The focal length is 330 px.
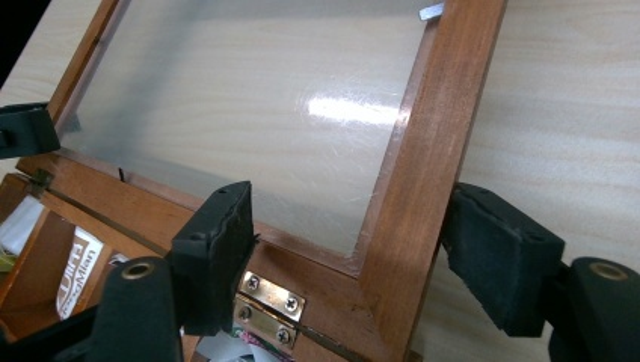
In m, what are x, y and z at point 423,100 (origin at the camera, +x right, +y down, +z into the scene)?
(0.029, -0.022, 0.091)

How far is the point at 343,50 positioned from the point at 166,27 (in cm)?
18.0

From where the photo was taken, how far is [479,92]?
0.085m

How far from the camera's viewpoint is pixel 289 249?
111 mm

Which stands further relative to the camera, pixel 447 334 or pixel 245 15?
pixel 245 15

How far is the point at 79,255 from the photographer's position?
174 mm

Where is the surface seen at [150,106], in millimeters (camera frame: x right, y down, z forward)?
(-131, -58, 253)

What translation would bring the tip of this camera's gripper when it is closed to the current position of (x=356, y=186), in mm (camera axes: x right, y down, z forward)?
(9, -4, 47)

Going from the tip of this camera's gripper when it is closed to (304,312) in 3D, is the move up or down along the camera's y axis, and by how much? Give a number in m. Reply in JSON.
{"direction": "down", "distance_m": 0.033}

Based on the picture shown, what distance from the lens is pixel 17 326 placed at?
0.160m

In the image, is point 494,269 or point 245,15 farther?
point 245,15

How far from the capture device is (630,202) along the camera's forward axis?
0.114 meters

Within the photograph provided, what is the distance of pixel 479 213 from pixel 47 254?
0.210m

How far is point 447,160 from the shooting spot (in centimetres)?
8.3

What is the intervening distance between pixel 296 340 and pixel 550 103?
135mm

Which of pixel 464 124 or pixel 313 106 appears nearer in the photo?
pixel 464 124

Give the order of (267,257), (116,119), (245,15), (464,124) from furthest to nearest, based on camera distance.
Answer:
1. (116,119)
2. (245,15)
3. (267,257)
4. (464,124)

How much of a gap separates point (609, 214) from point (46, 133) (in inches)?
10.42

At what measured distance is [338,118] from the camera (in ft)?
0.578

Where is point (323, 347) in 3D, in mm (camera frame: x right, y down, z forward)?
(1, 47, 92)

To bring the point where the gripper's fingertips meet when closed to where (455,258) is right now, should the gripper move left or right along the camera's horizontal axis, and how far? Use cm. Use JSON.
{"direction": "right", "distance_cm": 2.7}

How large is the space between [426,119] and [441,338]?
0.285 feet

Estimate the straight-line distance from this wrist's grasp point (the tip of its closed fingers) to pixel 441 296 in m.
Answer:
0.058

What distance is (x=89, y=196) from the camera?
16.5 centimetres

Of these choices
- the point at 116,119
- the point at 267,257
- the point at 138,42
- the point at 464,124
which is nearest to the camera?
the point at 464,124

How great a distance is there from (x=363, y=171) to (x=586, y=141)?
0.294 feet

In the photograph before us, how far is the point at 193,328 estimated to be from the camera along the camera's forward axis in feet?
0.223
